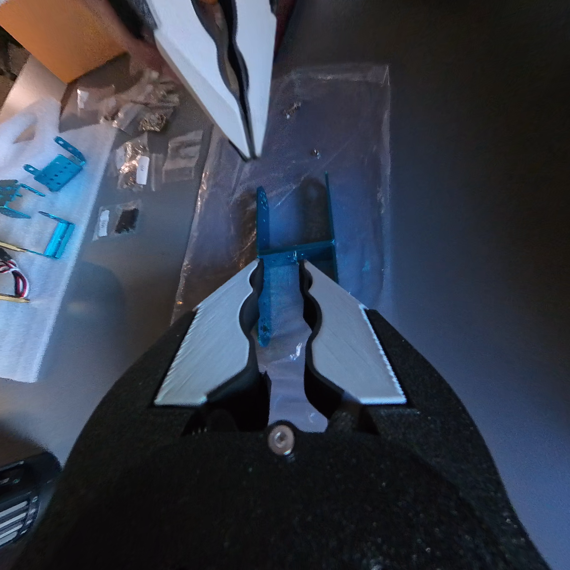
Is it the white foam tray located at column 37, row 308 or the spot at column 30, row 487 that's closer to the camera?
the spot at column 30, row 487
Taking depth into account, what's the distance between the blue metal bracket located at column 308, row 251 and the orange box located at column 61, row 37, in metres?
0.467 meters
Of the two, the blue metal bracket located at column 308, row 251 and the orange box located at column 61, row 37, which is closest to the camera?
the blue metal bracket
What is the distance between the white foam tray located at column 37, row 308 and the spot at column 148, row 86, measured point to point, in metres?
0.294 meters
Tell me if the spot at column 148, row 388 is beyond 0.1 meters from the camera. Write 1 for yes and 0 for no.
0
camera to the spot at column 180, row 193 distance pls
[metres]
0.244 meters
How far away from the viewer does the spot at column 148, row 86 sit, in metres?
0.304 meters
Taking depth into account, what's the distance between the spot at column 34, row 373 and the spot at column 434, row 216, in metres?
0.377 meters
